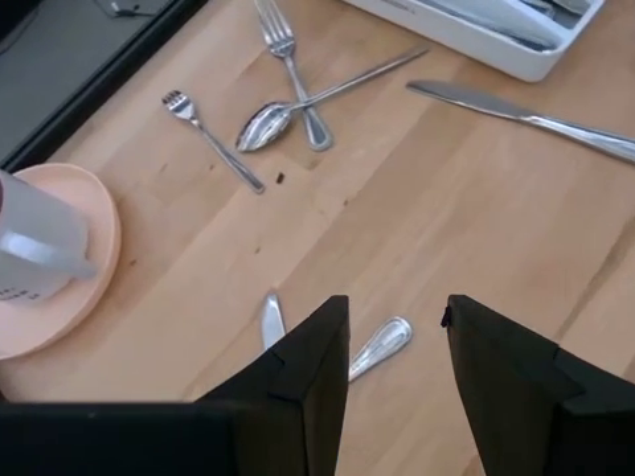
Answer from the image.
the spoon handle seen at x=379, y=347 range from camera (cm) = 31
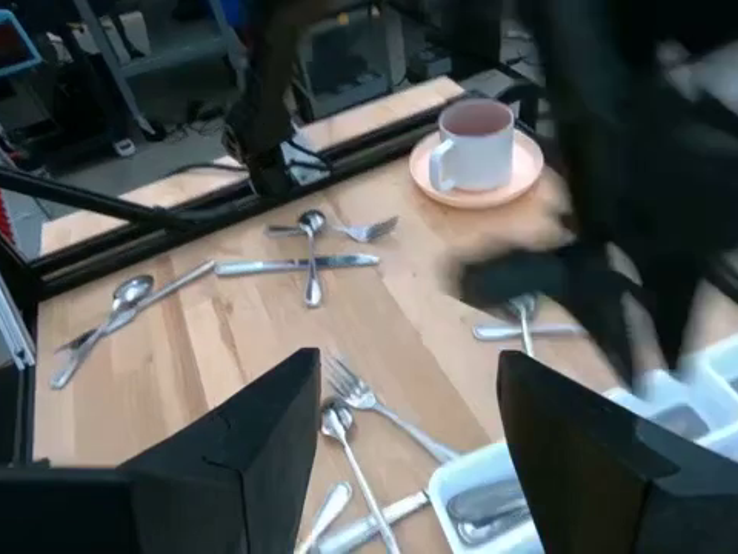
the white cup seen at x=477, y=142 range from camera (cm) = 63
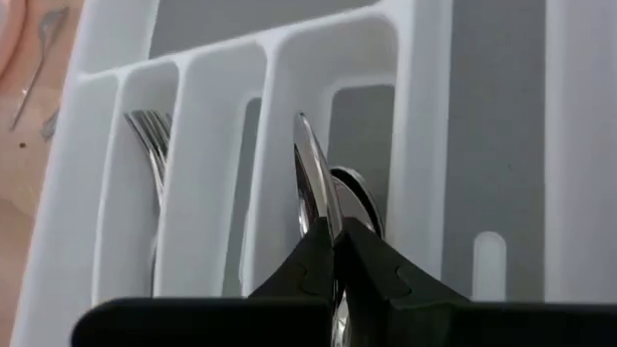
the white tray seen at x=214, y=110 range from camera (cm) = 18
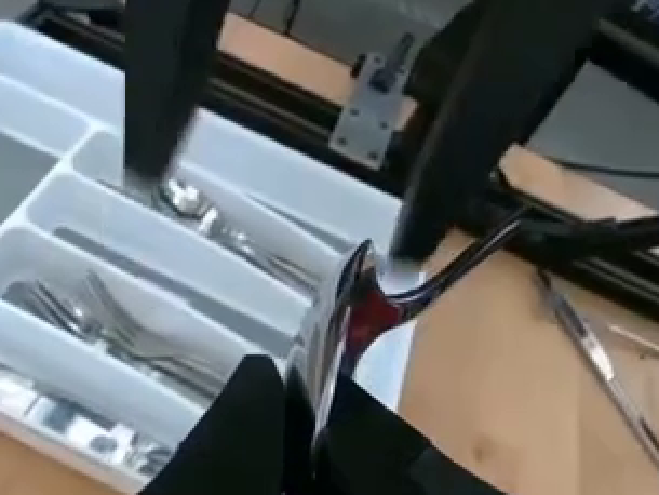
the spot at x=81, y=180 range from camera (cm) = 46
